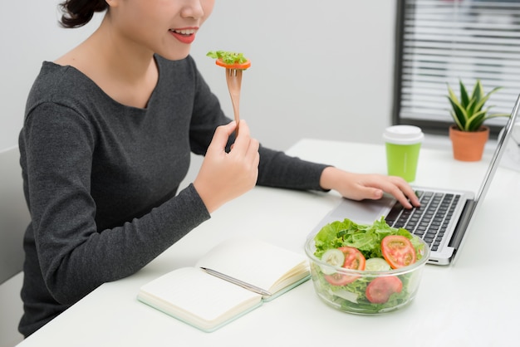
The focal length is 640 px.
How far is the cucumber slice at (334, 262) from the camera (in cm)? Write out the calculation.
Edges: (331, 248), (331, 274)
True size parallel to the image plane ≈ 3.7 cm
Size in the image = 274 - 248 = 26 px
Distance from the camera = focal length · true size / size in the image = 640 · 3.7 / 26 = 91.1 cm
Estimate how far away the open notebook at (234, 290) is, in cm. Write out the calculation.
Edges: (137, 297), (310, 272)
True size parallel to the image plane ≈ 26.8 cm
Size in the image = √((310 - 137)² + (297 - 272)²) = 175 px
Distance from the camera = focal length · true size / size in the image = 640 · 26.8 / 175 = 98.0 cm
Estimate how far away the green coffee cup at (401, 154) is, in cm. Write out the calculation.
Edges: (409, 125), (409, 182)
True size parallel to the image plane ≈ 13.2 cm
Size in the image = 182 - 125 = 57 px
Distance from the camera = focal length · true size / size in the image = 640 · 13.2 / 57 = 148.2 cm
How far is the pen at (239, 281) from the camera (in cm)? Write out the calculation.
Edges: (200, 267), (270, 295)
True size parallel to the image plane ≈ 11.7 cm
Size in the image = √((270 - 200)² + (295 - 267)²) = 75 px
Distance from the camera = focal length · true size / size in the image = 640 · 11.7 / 75 = 99.8 cm
